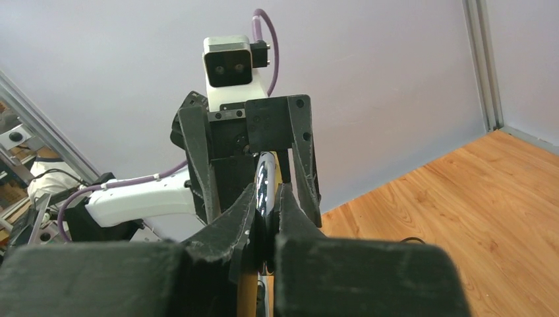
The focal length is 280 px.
What's the depth to the spot at pixel 59,35? Round it. 0.61 m
The spot at pixel 16,162 — depth? Round it. 0.64 m
Guess how far the spot at pixel 66,14 is from the lens. Round it. 0.59 m
Give me the range from the camera to the spot at pixel 154,25. Round it. 0.62 m
The spot at pixel 461,45 closer than the spot at pixel 108,16? no
Is the spot at pixel 192,220 nearer than 0.5 m to the camera or not? no
Any idea how far the spot at pixel 108,16 is from the spot at pixel 154,25? Round it. 0.10 m
